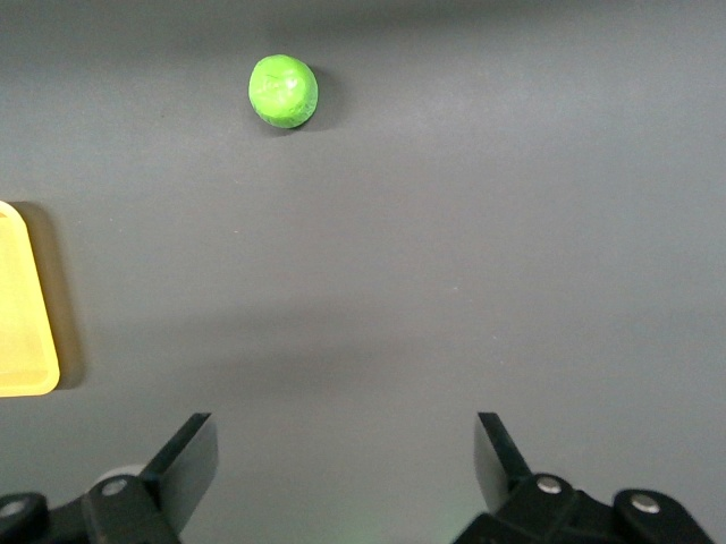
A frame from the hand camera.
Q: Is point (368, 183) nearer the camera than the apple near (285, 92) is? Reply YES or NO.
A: NO
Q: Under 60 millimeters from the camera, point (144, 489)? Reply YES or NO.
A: NO
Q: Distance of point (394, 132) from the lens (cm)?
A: around 52.2 centimeters
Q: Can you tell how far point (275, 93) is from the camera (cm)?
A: around 45.3 centimeters
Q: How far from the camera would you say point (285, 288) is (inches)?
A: around 22.5 inches
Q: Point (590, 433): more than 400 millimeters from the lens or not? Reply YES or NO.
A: YES
